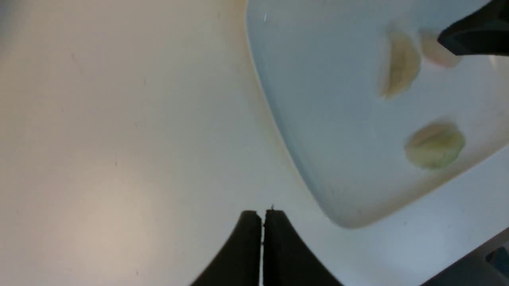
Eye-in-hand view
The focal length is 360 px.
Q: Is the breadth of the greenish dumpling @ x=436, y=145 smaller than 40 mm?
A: Nope.
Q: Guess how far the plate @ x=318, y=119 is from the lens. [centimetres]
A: I'd say 33.3 cm.
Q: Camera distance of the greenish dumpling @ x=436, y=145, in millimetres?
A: Somewhere near 342 mm.
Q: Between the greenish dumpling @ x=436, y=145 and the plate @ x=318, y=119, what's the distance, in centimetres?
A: About 11.5 cm apart.
